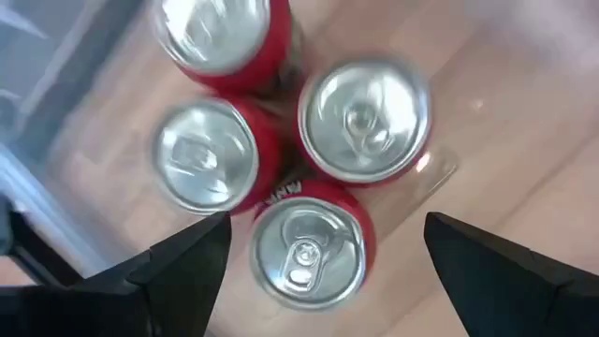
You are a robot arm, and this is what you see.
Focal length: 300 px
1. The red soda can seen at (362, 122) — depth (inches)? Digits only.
5.0
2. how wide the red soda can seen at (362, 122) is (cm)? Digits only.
5.7
